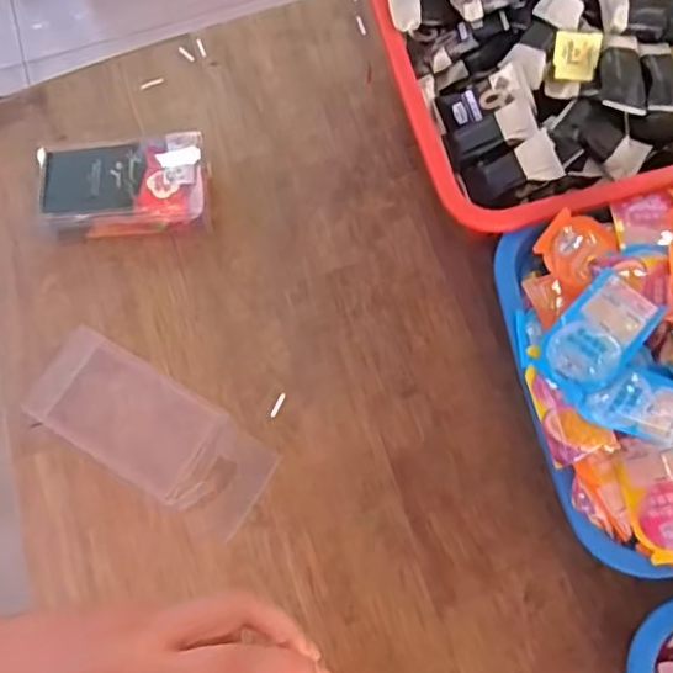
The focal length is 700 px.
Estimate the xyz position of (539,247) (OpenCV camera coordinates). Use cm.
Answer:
(14.8, -6.5, 51.2)

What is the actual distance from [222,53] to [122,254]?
0.23 metres

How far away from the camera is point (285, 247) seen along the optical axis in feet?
2.09

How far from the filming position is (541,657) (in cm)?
53.2

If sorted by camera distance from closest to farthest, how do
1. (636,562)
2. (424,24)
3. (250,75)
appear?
1. (636,562)
2. (424,24)
3. (250,75)

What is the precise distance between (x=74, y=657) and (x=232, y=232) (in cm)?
43.1

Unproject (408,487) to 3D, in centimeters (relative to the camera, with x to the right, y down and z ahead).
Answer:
(5.9, 12.3, 56.8)

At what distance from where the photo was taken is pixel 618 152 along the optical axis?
546 mm

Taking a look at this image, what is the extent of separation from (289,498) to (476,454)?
0.16m

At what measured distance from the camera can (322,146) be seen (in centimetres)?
66.9

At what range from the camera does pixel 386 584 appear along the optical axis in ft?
1.80

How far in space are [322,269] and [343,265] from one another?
1.9 cm

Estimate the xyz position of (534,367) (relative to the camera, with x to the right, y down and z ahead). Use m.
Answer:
(0.140, 0.022, 0.496)

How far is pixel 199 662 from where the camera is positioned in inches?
10.59

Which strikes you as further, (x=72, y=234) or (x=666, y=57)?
(x=72, y=234)

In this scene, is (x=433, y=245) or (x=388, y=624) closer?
(x=388, y=624)

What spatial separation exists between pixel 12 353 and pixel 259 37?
1.264 feet

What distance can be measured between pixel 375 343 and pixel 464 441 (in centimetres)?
11.2

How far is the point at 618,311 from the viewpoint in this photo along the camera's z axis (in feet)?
1.57

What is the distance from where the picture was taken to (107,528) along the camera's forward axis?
1.871 feet

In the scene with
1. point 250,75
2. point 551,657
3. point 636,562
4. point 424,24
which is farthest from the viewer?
point 250,75

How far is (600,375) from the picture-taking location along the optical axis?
1.581ft

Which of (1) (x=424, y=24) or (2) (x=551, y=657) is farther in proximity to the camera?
(1) (x=424, y=24)
